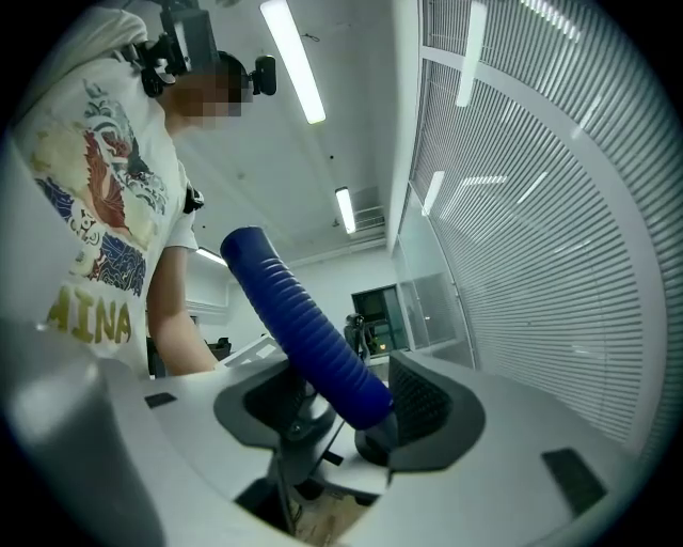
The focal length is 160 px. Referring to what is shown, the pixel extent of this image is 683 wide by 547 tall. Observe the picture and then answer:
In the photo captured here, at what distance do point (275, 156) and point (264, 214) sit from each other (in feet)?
4.504

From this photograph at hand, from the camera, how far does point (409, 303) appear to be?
3297 mm

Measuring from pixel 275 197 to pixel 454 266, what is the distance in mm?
3209

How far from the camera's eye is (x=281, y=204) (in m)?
3.113

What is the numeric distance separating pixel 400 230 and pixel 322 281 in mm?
2519

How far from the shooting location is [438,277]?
5.226ft

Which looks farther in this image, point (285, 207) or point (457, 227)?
point (285, 207)

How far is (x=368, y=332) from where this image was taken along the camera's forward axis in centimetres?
414.0

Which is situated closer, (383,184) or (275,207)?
(383,184)

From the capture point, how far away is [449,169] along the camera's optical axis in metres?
0.894

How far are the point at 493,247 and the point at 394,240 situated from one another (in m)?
2.505

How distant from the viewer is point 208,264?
3.959 meters

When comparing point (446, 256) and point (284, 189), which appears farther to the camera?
point (284, 189)

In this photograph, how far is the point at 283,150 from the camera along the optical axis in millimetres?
2070

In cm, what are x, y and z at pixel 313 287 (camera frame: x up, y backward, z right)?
(-35.6, -433.9, -88.9)

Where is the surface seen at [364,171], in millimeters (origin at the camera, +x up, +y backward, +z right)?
(2040, -2857, 367)

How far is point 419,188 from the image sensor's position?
4.767 ft
